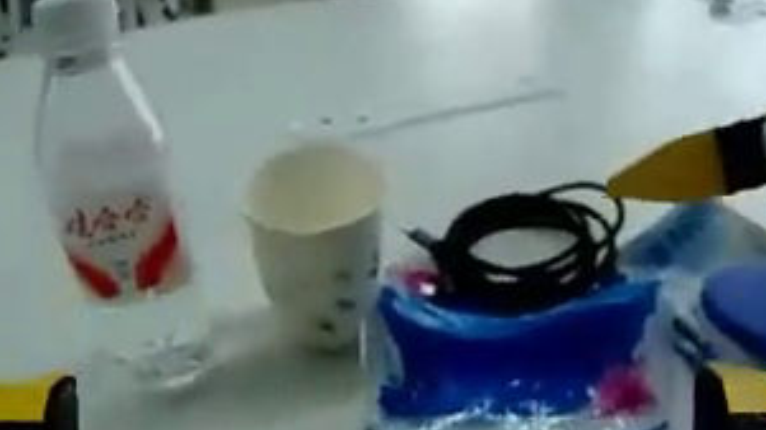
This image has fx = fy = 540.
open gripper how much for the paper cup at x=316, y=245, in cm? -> around 5 centimetres
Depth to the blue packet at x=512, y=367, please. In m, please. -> around 0.22 metres
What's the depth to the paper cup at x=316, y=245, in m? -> around 0.21 metres
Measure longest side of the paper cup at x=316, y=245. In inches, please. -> around 4 inches
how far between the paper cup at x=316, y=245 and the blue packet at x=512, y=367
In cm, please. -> around 10 centimetres
